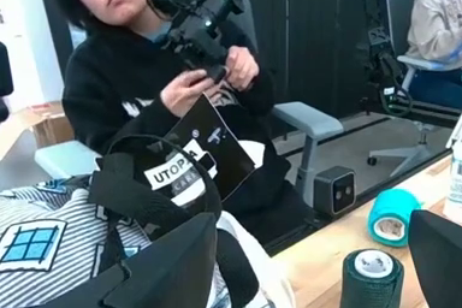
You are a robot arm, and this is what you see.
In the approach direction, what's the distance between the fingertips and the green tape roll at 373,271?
147 millimetres.
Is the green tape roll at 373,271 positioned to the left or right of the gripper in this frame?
Right.
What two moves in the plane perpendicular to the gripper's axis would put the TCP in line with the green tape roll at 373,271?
Right: 54 millimetres, down: 117 millimetres.
